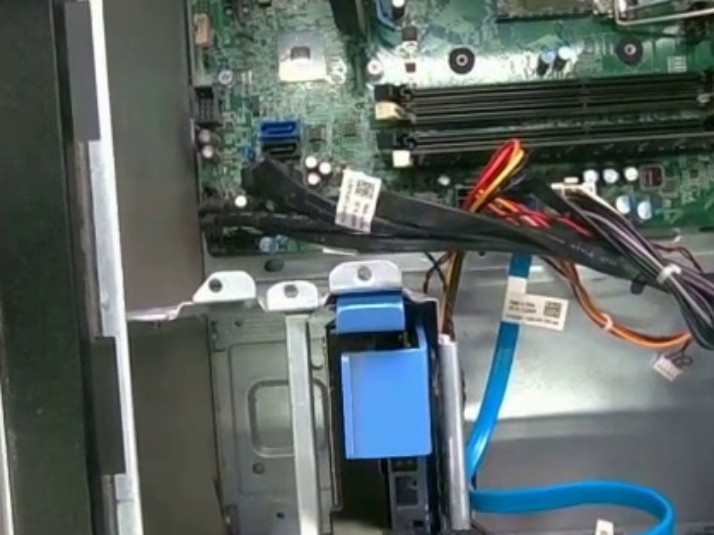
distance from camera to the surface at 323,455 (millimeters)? The depth of the surface at 323,455 is 169mm.
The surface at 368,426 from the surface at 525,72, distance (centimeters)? The surface at 368,426 and the surface at 525,72 sit about 20.0cm from each other.
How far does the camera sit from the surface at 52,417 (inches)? The surface at 52,417 has a depth from the camera of 5.9in.
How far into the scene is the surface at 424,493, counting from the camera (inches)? The distance from the camera to the surface at 424,493 is 6.6in.
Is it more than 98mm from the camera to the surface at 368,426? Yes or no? yes
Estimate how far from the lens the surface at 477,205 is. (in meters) Relative to the camera, the surface at 477,205 sits at a depth of 0.242m.
